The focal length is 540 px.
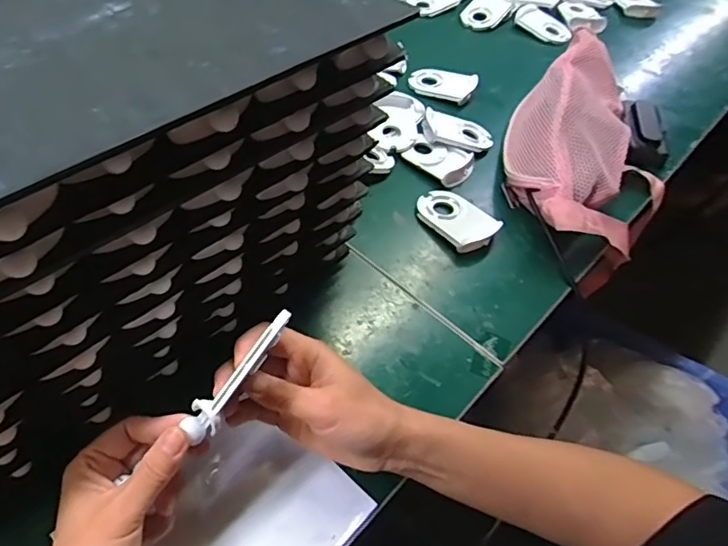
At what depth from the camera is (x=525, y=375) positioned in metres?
1.11

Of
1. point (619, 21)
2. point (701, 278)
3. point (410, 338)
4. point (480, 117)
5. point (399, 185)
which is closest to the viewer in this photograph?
point (410, 338)

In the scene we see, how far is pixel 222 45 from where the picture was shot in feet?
0.94

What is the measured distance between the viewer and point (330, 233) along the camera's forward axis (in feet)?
1.55

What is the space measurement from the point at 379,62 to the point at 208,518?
0.33m

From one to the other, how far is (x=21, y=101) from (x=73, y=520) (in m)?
0.23

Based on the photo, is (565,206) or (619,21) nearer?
(565,206)

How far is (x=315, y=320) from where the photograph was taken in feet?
1.57

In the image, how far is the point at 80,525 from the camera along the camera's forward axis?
0.28m

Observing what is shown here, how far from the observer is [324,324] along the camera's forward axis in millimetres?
475

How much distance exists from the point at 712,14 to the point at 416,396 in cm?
86.5

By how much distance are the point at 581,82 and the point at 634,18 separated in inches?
15.10

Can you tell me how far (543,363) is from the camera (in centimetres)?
113.0

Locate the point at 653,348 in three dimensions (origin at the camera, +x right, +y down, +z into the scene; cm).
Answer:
(54.4, 14.4, 113.9)

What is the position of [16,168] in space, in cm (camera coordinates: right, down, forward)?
(-14.6, -4.4, 20.4)

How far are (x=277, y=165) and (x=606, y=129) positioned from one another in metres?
0.42

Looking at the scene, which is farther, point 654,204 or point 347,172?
point 654,204

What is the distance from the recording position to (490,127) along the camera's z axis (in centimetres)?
67.8

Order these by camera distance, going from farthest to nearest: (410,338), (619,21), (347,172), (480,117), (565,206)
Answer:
(619,21) → (480,117) → (565,206) → (410,338) → (347,172)

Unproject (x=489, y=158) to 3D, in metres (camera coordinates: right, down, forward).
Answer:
(0.142, -0.134, 0.651)

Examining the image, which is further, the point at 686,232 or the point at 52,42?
the point at 686,232

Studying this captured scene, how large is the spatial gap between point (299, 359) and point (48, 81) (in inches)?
8.81

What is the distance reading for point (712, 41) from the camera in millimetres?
876
